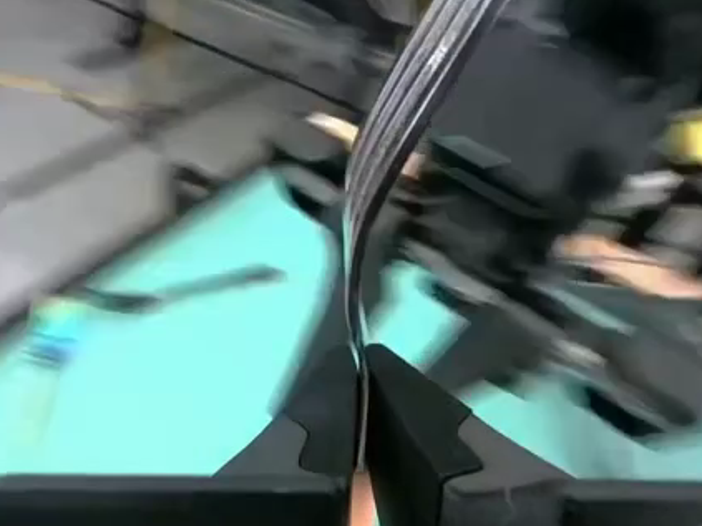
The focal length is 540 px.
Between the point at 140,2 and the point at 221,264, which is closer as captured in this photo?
the point at 221,264

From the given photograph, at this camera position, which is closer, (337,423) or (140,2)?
(337,423)

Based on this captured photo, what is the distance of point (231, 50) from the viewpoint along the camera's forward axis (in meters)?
3.104

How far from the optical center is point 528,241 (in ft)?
0.609

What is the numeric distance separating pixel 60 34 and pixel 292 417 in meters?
3.445

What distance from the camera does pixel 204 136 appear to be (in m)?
2.376

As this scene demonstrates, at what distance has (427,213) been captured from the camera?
19.8 cm

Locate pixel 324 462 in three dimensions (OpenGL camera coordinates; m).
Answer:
(-0.003, -0.022, -0.060)

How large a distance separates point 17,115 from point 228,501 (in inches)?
105.10

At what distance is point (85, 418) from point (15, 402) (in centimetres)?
6.0

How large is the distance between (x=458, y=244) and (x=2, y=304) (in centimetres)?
166.8

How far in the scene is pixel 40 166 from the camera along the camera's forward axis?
6.474 ft

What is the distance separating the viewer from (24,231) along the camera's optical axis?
67.42 inches

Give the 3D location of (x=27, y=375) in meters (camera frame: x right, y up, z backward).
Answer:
(-0.283, -0.099, -0.442)

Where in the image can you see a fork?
(407, 103)

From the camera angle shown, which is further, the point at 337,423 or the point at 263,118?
the point at 263,118

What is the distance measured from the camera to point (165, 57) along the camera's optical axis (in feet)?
9.420

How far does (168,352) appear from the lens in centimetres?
49.5
